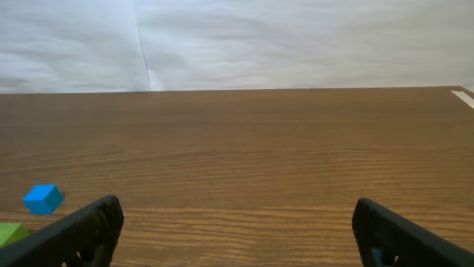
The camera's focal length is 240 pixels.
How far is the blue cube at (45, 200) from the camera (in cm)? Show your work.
Physical size ≈ 4.1 cm
Edges: (32, 188), (55, 210)
Size in pixels = √((55 − 32)² + (210 − 188)²) = 32 px
Depth = focal length × physical size / size in pixels = 240 × 4.1 / 32 = 30.7 cm
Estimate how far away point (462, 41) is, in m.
0.55
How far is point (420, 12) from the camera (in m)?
0.52
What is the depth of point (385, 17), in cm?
52.5
